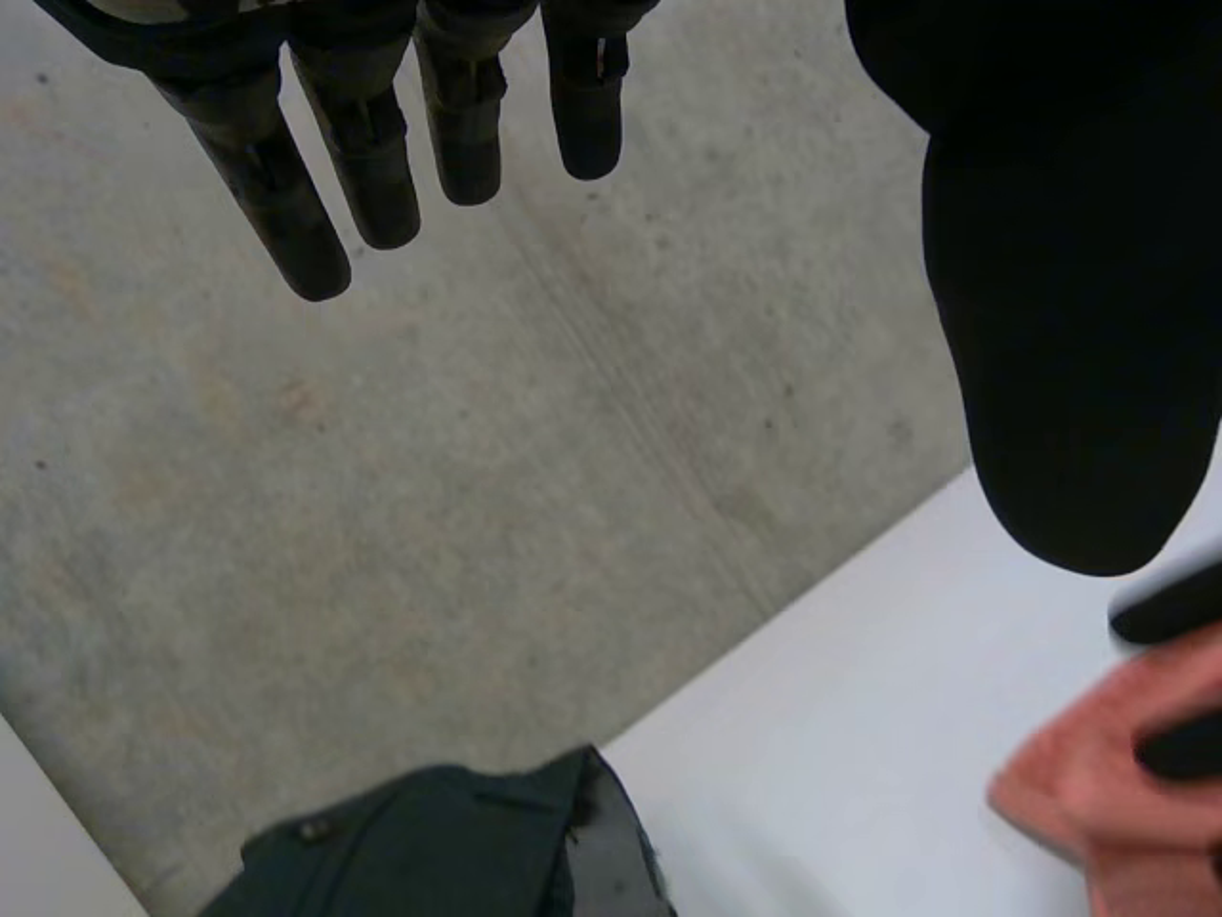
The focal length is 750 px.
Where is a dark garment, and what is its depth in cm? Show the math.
Pixel: (447, 841)
Edge pixels: (262, 832), (642, 832)
Apparent size = 642 - 262 = 380 px
Actual size ≈ 19.6 cm
Depth = focal length * actual size / apparent size = 750 * 19.6 / 380 = 38.7 cm
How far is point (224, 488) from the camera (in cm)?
63.0
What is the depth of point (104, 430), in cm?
61.5
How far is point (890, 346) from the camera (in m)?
0.752
